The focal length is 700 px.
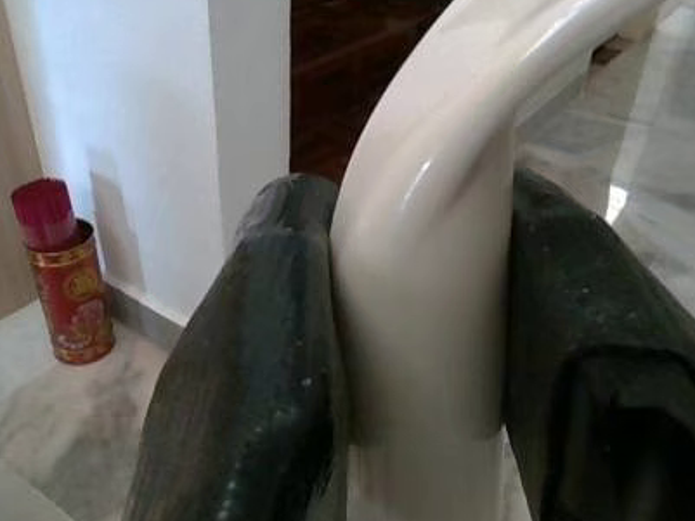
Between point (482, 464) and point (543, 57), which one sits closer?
point (543, 57)

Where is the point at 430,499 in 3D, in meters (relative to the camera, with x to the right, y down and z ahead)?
(0.010, 0.029, 0.087)

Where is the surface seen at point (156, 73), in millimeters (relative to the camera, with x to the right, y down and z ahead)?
(-255, -251, 919)

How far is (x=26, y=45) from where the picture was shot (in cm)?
107.0

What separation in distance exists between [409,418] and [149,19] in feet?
2.958

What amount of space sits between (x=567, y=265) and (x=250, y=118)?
36.15 inches

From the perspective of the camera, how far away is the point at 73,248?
42.00 inches

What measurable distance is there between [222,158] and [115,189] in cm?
27.2

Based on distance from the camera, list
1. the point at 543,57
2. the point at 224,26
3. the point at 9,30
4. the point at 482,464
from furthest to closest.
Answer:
the point at 9,30 → the point at 224,26 → the point at 482,464 → the point at 543,57

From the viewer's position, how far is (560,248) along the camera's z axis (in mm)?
68

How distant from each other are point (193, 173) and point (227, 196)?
0.058 m

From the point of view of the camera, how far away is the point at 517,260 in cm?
7.2

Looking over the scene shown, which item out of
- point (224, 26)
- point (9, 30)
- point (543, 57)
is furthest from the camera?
point (9, 30)

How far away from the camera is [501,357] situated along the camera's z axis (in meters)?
0.079

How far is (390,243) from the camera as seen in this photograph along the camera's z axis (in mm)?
67

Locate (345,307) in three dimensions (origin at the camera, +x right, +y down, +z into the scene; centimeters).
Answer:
(0.0, 0.5, 7.3)

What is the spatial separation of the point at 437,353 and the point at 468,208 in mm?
17

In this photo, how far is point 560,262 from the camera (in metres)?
0.066

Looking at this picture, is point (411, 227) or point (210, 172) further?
point (210, 172)

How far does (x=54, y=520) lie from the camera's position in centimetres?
96.1

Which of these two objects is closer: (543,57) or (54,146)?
(543,57)

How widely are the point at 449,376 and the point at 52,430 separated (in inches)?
44.50

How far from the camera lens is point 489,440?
0.086 metres
